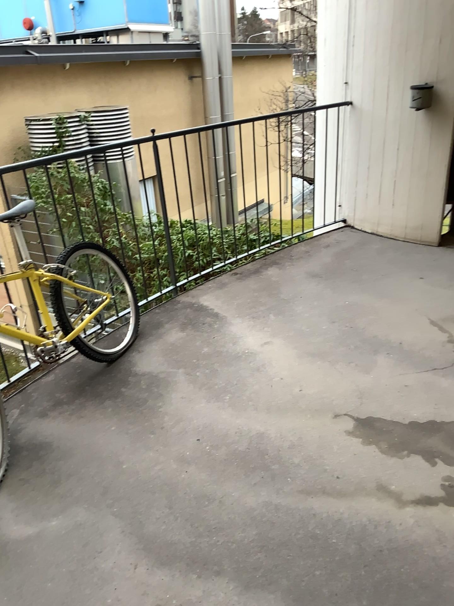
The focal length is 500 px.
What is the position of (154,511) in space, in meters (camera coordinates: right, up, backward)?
(-0.25, -0.74, -1.72)

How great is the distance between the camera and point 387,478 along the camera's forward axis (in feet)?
5.93

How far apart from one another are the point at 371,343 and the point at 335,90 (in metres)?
2.49

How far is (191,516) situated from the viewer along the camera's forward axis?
1694mm

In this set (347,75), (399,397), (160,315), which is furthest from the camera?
(347,75)

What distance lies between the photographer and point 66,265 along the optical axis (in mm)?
2477

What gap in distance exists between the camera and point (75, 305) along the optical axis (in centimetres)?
248

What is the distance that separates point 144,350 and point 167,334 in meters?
0.20

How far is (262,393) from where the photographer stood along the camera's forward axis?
2.32 meters

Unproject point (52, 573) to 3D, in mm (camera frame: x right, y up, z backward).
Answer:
(-529, -841, -1528)

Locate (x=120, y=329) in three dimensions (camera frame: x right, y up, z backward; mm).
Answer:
(-572, -177, -2727)

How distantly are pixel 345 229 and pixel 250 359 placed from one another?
2251 millimetres

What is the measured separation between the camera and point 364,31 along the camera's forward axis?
12.3ft

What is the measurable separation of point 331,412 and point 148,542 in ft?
3.10

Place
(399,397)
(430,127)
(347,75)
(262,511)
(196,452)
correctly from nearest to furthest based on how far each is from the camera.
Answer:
1. (262,511)
2. (196,452)
3. (399,397)
4. (430,127)
5. (347,75)

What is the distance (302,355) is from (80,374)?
1132 millimetres

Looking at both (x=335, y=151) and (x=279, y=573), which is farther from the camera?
(x=335, y=151)

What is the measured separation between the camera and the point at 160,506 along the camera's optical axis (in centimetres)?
174

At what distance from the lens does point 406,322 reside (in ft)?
9.35

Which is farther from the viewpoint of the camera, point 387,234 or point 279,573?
point 387,234

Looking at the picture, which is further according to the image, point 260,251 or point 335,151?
point 335,151

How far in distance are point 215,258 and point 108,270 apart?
102 centimetres

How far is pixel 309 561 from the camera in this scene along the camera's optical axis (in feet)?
5.00
